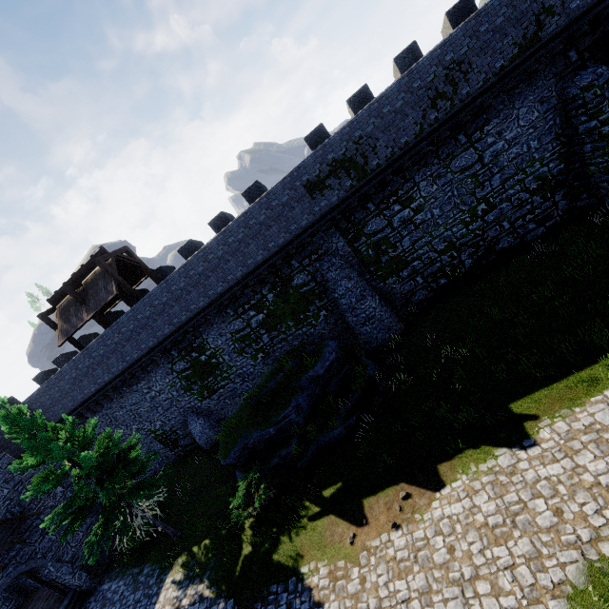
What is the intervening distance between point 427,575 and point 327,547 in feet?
12.0

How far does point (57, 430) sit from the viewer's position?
14055 millimetres

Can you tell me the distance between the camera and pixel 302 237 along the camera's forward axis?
1596 centimetres

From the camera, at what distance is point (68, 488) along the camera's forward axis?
21.7 meters

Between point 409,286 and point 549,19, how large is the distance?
1211 cm

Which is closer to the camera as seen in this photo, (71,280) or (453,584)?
(453,584)

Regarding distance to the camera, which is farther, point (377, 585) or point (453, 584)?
point (377, 585)

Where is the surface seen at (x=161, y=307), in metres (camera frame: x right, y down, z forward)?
(-8.39, 0.20, 17.84)

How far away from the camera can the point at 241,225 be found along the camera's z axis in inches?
619

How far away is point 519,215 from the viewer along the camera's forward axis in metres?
15.6

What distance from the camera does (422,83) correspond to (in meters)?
13.0

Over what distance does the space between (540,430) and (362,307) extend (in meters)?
9.16

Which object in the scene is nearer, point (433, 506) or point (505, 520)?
point (505, 520)

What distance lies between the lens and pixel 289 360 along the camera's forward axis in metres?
15.9

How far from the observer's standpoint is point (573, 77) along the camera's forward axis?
42.7ft

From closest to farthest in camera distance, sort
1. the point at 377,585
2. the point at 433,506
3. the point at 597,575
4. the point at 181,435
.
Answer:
1. the point at 597,575
2. the point at 377,585
3. the point at 433,506
4. the point at 181,435

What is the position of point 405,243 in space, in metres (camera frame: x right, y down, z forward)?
(5.43, -3.29, 16.33)

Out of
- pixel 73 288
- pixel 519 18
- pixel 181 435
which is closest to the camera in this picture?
pixel 519 18

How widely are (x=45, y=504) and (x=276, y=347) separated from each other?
16.4 metres

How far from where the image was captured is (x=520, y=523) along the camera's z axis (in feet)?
24.9

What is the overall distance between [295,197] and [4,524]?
22.9 metres

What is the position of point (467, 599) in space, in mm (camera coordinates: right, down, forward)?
(3844, 6937, 7172)

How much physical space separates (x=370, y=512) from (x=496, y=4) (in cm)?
1957
